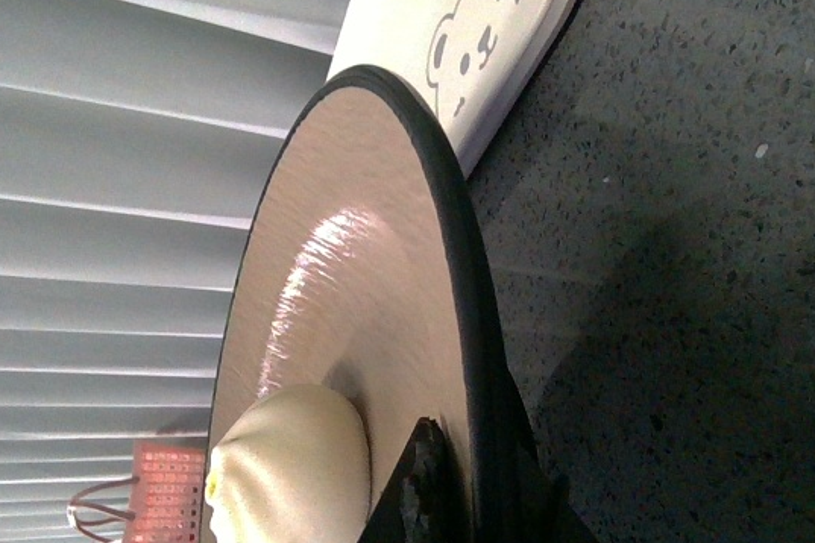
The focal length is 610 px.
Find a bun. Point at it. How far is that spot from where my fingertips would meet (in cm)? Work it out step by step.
Where the fingertips would meet: pixel (441, 435), depth ≈ 10.0 cm
Bun: pixel (295, 490), depth ≈ 15.1 cm
Ahead = object depth - fingertip depth = 15.1 - 10.0 = 5.1 cm
Right of the fingertips ≈ -3.2 cm
Down from the fingertips ≈ 2.5 cm
Straight-line distance = √(ahead² + right² + down²) = √(5.1² + (-3.2)² + 2.5²) = 6.5 cm
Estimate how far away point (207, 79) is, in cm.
57.1
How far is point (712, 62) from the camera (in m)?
0.137
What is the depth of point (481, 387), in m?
0.076
